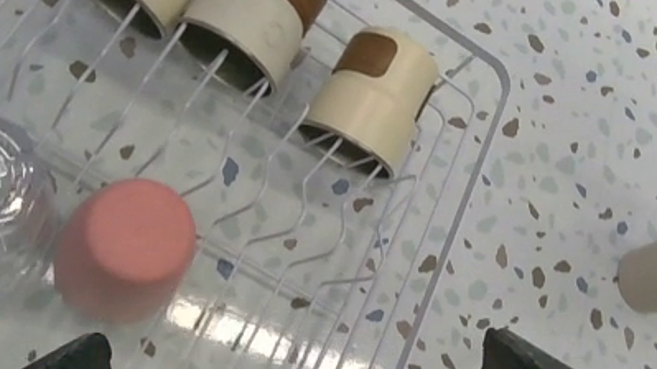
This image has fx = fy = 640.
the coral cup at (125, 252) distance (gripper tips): 182 millimeters
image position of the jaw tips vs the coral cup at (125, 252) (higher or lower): lower
